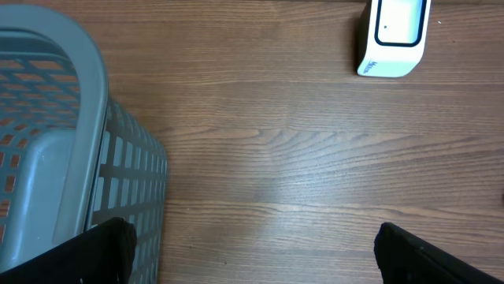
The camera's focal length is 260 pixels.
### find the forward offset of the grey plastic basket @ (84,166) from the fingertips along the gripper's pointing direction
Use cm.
5.9 cm

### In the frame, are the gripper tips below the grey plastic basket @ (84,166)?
yes

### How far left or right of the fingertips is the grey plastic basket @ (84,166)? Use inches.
3.9 in left

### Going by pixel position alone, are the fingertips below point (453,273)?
no

